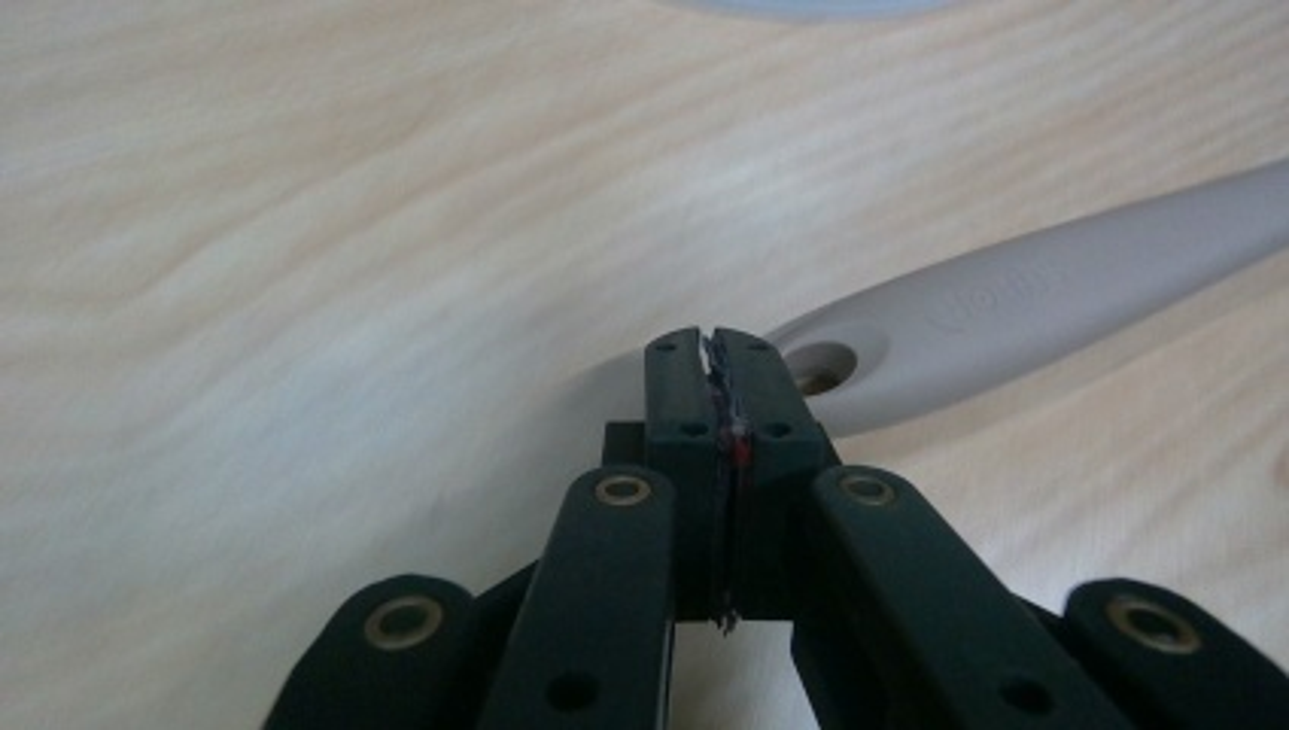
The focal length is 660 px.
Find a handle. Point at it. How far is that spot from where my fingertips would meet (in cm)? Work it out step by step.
Where the fingertips would meet: pixel (704, 403), depth ≈ 11.2 cm
Handle: pixel (928, 339), depth ≈ 11.7 cm
Forward = object depth - fingertip depth = 11.7 - 11.2 = 0.5 cm
Right of the fingertips ≈ 4.0 cm
Down from the fingertips ≈ -1.1 cm
Distance = √(forward² + right² + down²) = √(0.5² + 4.0² + (-1.1)²) = 4.2 cm
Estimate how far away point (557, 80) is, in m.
0.139
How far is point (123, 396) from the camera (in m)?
0.107
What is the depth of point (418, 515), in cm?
10.4
